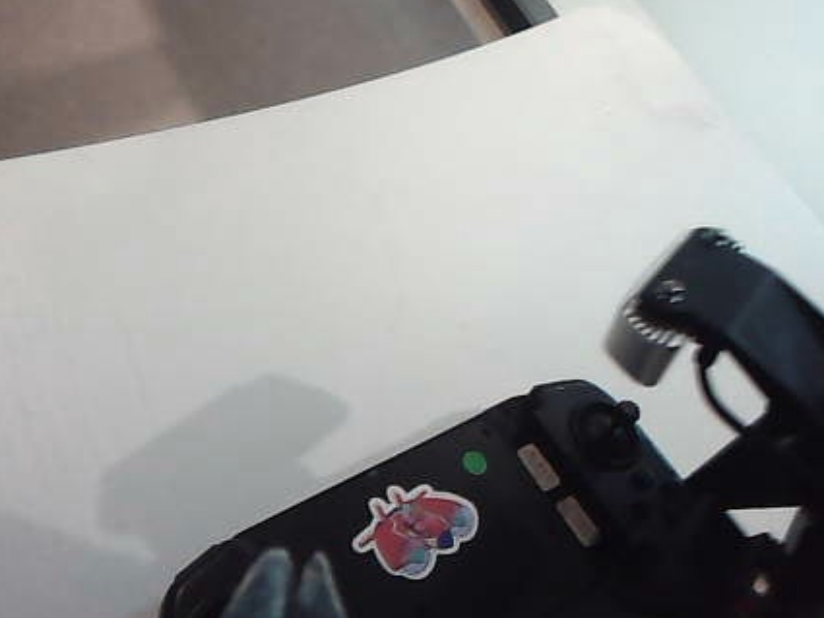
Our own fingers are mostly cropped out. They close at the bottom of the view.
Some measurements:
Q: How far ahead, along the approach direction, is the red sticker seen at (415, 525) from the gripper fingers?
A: 6.9 in.
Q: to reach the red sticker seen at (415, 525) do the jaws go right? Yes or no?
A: Yes.
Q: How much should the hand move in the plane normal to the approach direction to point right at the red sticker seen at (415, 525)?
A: Right: 0.8 in, down: 6.9 in.
